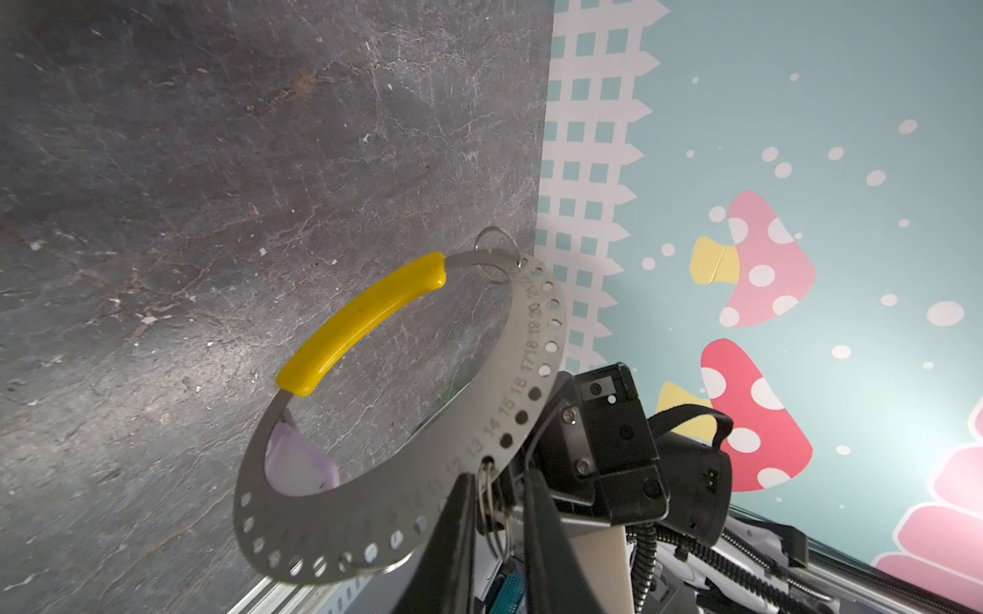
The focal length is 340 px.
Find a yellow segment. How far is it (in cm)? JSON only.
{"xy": [714, 265], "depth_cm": 54.9}
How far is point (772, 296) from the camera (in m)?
0.525
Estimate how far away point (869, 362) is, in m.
0.492
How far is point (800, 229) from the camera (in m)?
0.488
